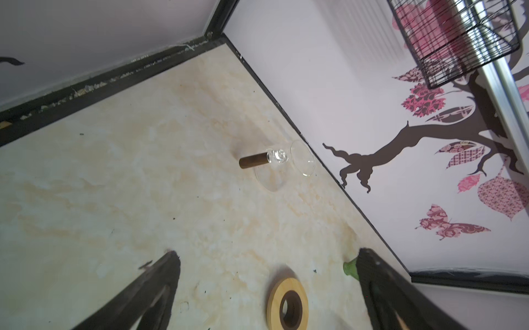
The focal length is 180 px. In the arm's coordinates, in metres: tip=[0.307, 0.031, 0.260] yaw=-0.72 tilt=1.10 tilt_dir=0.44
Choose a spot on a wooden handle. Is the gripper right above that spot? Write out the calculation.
Wooden handle: at (258, 159)
Going straight down, the gripper lands at: (159, 263)
Gap right in the image ≈ 0.118 m
Gap up in the image ≈ 0.164 m
Image right, in the arm's axes = (cos(yaw), sin(yaw)) = (cos(-0.72), sin(-0.72)) = (0.752, -0.659)
Image up, in the arm's axes = (-sin(yaw), cos(yaw)) = (0.659, 0.752)
Move = gap right × image right + gap up × image up = 0.118 × (0.752, -0.659) + 0.164 × (0.659, 0.752) = (0.197, 0.046) m
Target = tip + move = (0.307, 0.031) + (0.197, 0.046) = (0.504, 0.077) m
Length of the move = √(0.197² + 0.046²) = 0.202 m
Lined up (within 0.02 m)? 0.202 ≥ 0.02, so no
